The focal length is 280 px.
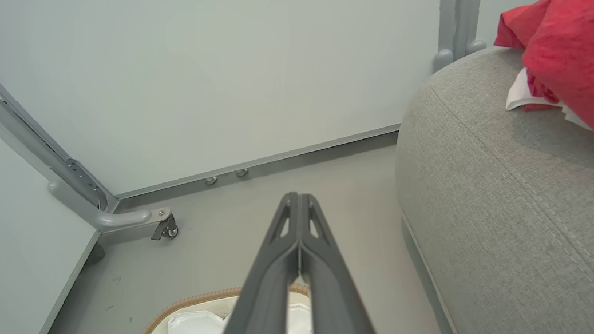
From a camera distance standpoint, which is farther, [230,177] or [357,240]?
[230,177]

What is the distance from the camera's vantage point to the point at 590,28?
163mm

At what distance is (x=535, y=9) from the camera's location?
0.805 ft

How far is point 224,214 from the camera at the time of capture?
753 mm

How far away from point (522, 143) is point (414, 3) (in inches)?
17.04

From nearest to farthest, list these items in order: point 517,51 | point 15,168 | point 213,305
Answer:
point 517,51
point 213,305
point 15,168

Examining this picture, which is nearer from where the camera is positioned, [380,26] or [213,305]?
[213,305]

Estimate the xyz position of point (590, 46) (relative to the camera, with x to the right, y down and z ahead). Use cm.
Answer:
(17.3, -7.2, 16.2)

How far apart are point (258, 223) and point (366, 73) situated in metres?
0.435

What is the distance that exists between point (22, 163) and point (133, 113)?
0.254m

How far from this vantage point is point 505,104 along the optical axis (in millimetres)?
266

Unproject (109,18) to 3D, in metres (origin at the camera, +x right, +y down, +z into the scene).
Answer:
(-0.363, -0.290, 0.528)

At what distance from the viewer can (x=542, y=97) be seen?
0.230 m

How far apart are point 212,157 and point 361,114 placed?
1.330ft

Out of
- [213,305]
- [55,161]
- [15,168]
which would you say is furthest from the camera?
[55,161]

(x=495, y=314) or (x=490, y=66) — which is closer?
(x=495, y=314)

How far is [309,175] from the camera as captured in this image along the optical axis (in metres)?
0.778

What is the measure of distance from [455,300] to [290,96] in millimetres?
507

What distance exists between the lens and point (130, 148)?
72.3 centimetres

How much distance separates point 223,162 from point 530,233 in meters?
0.682

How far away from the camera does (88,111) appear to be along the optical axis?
648mm

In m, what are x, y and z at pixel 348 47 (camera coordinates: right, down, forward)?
(0.108, -0.249, 0.593)

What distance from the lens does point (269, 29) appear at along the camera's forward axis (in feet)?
1.848
